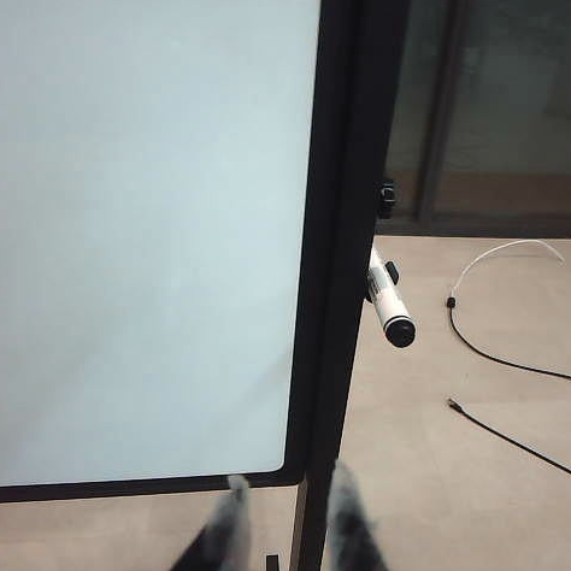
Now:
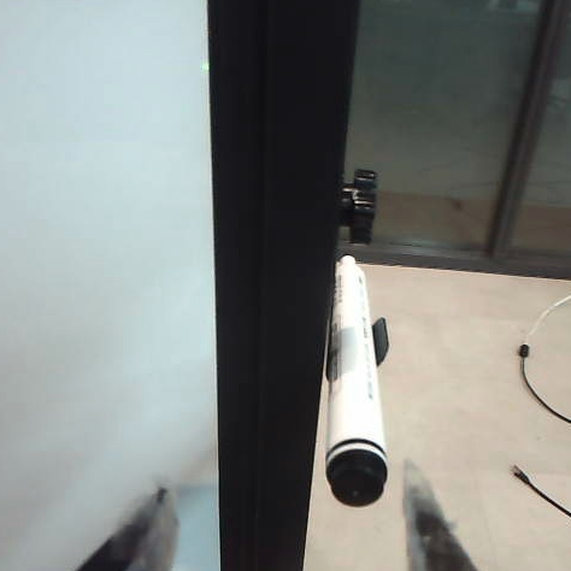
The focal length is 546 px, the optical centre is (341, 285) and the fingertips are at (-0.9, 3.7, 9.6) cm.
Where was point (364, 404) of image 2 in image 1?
[397, 302]
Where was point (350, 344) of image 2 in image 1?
[380, 274]
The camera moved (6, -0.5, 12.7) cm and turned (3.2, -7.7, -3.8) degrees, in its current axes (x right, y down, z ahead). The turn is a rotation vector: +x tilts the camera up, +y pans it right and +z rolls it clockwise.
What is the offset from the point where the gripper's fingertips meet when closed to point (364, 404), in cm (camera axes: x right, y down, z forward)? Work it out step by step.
In image 1: (397, 302)
Lens distortion: small
With the camera's turn undone = (397, 302) rotated by (-3.2, 7.7, 3.8) degrees = (471, 340)
Parallax in x = 471 - 364 = 107 px
Pixels from centre = 471 - 341 = 130 px
Depth = (focal length · move right - pixels from centre · move ahead) / parallax = (546 · 6 - 130 · 12.7) / 107 = (3276 - 1651) / 107 = 1625 / 107 = 15.2 cm
Right of the camera = (x - centre x) · depth / focal length = (364 - 341) · 15.2 / 546 = 0.6 cm
Down from the camera = (y - centre y) · depth / focal length = (404 - 285) · 15.2 / 546 = 3.3 cm
From the fingertips = (right, down, depth) - fingertips = (0.6, 3.3, 15.2) - (-0.9, 3.7, 9.6) = (1.5, -0.4, 5.6) cm
Between the fingers? no
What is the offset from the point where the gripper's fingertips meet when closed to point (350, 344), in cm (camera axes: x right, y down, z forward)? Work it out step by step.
In image 1: (380, 274)
Lens distortion: small
With the camera's turn undone = (380, 274) rotated by (-3.2, 7.7, 3.8) degrees = (455, 310)
Parallax in x = 455 - 350 = 105 px
Pixels from centre = 455 - 341 = 114 px
Depth = (focal length · move right - pixels from centre · move ahead) / parallax = (546 · 6 - 114 · 12.7) / 105 = (3276 - 1447.8) / 105 = 1828.2 / 105 = 17.4 cm
Right of the camera = (x - centre x) · depth / focal length = (350 - 341) · 17.4 / 546 = 0.3 cm
Down from the camera = (y - centre y) · depth / focal length = (344 - 285) · 17.4 / 546 = 1.9 cm
From the fingertips = (right, down, depth) - fingertips = (0.3, 1.9, 17.4) - (-0.9, 3.7, 9.6) = (1.2, -1.8, 7.8) cm
Between the fingers? no
